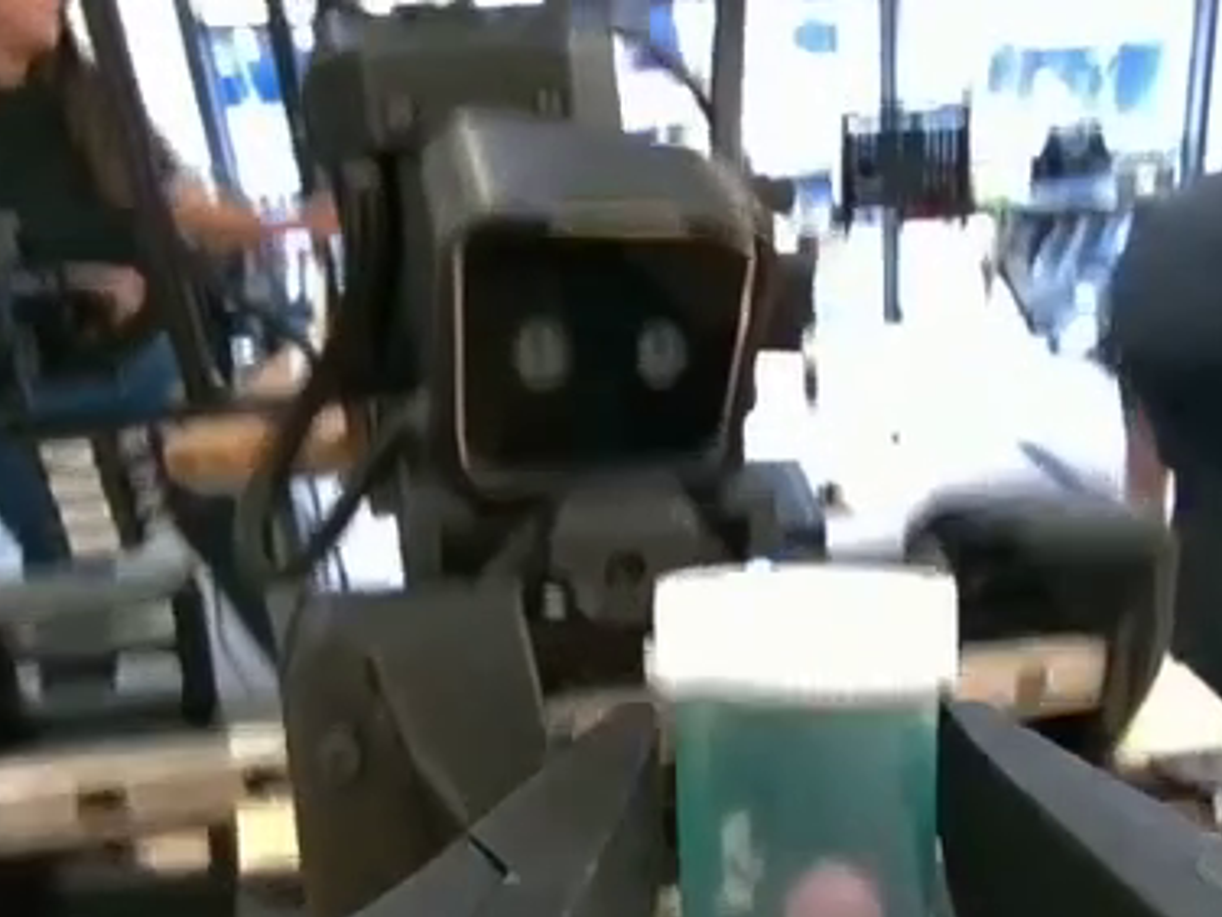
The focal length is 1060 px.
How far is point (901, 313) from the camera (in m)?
4.545
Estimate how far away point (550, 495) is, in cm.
16.1
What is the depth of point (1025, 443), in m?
3.395
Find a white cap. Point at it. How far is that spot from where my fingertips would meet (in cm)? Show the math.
Where the fingertips would meet: at (825, 755), depth ≈ 10.9 cm
White cap: at (775, 632), depth ≈ 8.5 cm
Forward = object depth − fingertip depth = 8.5 − 10.9 = -2.4 cm
Right of the fingertips ≈ -0.6 cm
Down from the fingertips ≈ -1.4 cm
Distance = √(forward² + right² + down²) = √((-2.4)² + (-0.6)² + (-1.4)²) = 2.8 cm
